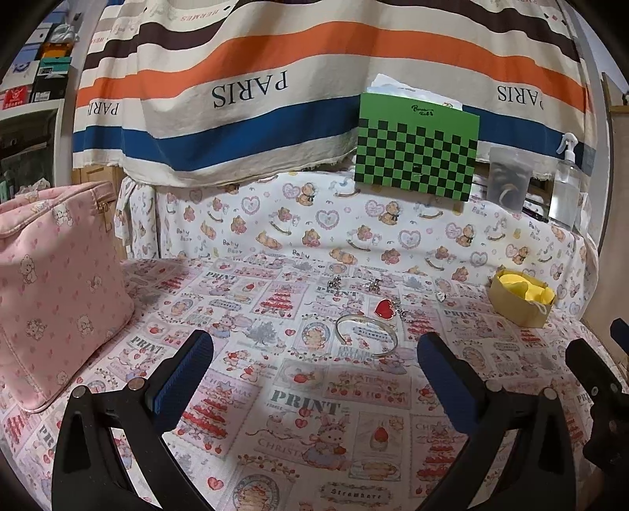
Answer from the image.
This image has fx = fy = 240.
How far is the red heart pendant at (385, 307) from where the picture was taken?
28.2 centimetres
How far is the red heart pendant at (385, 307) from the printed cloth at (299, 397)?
15.9 centimetres
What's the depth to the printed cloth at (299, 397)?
16.8 centimetres
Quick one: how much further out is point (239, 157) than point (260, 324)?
8.9 centimetres
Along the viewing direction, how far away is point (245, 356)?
20.3 centimetres
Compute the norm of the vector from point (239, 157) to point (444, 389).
37.5 centimetres
